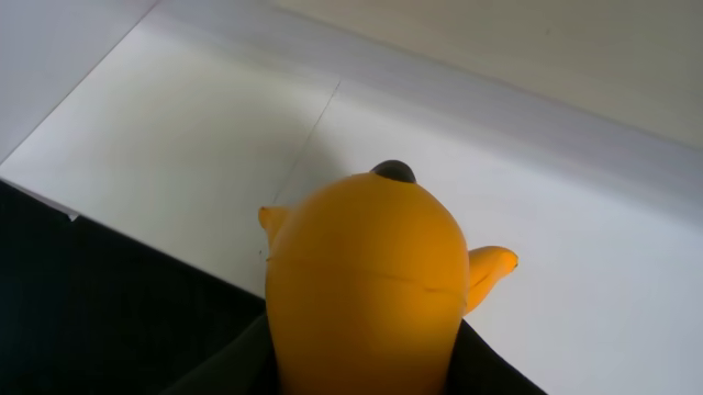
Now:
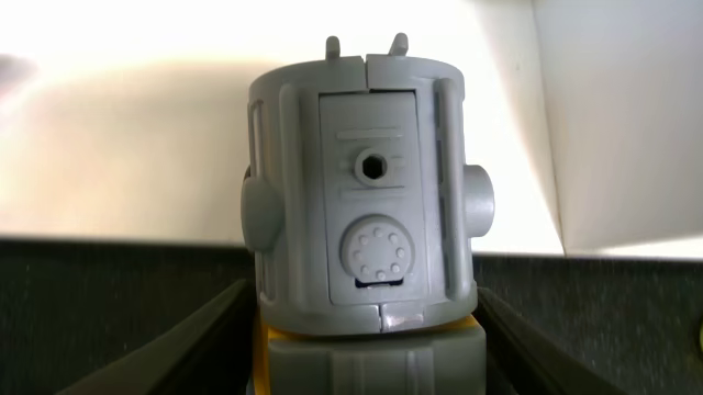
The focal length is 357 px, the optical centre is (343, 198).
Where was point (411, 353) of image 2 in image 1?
moved
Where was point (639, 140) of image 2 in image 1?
out of view
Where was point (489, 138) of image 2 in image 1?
out of view
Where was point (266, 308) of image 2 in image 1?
on the gripper
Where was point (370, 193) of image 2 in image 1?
out of view
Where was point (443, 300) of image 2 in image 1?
moved
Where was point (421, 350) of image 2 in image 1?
moved
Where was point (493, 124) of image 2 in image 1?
out of view
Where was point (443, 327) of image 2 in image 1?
on the gripper
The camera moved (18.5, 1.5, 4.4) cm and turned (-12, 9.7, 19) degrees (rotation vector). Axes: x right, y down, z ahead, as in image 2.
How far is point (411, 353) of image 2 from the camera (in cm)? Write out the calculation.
Same point in image 1: it moved, so can't triangulate
Depth by eye ~ 6.0 cm
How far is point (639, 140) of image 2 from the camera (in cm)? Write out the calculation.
Same point in image 1: out of view, so can't triangulate
Depth by eye ~ 13.5 cm
